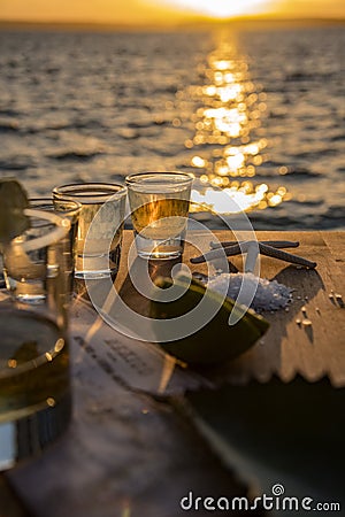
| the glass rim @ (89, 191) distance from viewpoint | 779 millimetres. |
